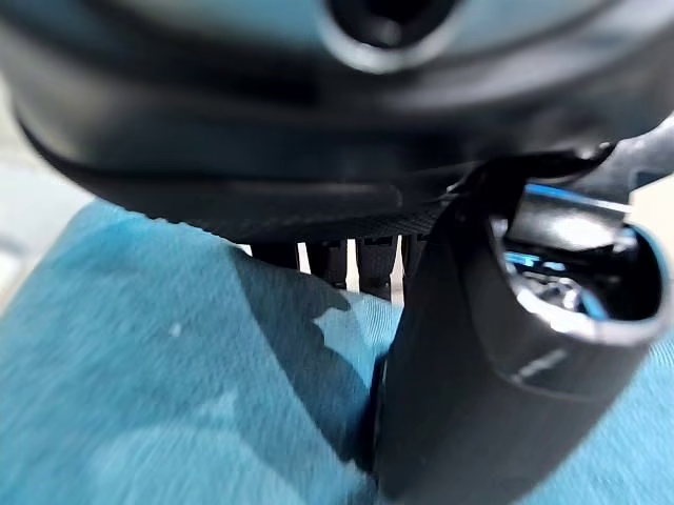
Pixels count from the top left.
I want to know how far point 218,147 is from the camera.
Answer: 5.6 centimeters
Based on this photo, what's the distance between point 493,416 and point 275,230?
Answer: 6.7 centimeters
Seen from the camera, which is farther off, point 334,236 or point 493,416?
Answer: point 334,236
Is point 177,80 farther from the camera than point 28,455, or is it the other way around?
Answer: point 28,455
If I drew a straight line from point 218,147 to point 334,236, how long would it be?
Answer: 4.0 centimeters
